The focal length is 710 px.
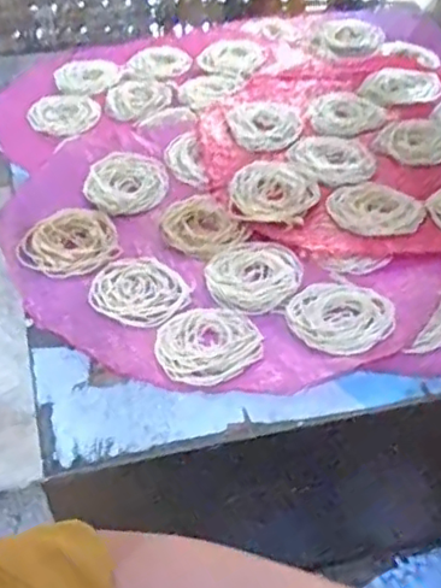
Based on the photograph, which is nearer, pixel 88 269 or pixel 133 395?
pixel 133 395

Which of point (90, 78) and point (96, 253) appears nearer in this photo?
point (96, 253)

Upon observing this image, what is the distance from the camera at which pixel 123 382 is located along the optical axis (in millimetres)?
504

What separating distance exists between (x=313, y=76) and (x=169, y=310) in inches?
14.68

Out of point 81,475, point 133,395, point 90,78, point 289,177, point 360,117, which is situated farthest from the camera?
point 90,78

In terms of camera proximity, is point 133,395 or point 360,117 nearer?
point 133,395

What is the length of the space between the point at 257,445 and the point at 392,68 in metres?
0.49

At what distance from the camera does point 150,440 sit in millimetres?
467

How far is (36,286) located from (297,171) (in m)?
0.26

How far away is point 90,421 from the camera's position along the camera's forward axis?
47.5 cm

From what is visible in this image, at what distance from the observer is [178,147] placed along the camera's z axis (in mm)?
702

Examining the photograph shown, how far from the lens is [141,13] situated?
3.520 feet

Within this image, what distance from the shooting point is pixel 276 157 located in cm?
68.6

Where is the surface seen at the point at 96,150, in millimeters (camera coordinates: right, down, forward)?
(-118, -133, 693)

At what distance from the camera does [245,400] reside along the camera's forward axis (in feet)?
1.61

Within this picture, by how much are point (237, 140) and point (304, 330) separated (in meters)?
0.24

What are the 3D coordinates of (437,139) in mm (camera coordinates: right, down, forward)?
(205, -143, 713)

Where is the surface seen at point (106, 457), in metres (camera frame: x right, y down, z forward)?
(-0.075, 0.108, 0.457)

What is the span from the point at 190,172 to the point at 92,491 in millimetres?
322

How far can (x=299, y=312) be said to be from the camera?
548 mm

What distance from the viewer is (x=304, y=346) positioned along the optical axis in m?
0.53

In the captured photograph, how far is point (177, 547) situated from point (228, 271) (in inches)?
11.05

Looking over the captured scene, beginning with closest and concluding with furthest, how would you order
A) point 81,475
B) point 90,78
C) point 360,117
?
point 81,475, point 360,117, point 90,78
